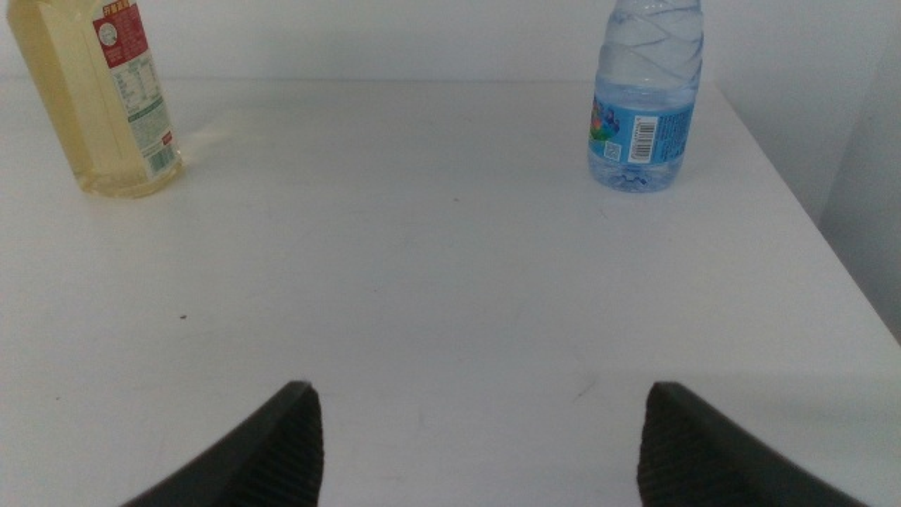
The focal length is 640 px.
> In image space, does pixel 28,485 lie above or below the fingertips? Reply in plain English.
In the 2D image, pixel 28,485 is below the fingertips.
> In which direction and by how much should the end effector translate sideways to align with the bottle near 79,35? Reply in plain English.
To be in line with the bottle near 79,35, the fingertips should slide 22.5 centimeters left.
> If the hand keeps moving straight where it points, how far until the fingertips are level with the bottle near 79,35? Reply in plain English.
The remaining forward travel before the fingers are even with the bottle near 79,35 is 29.5 centimeters.
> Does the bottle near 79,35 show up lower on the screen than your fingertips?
No.
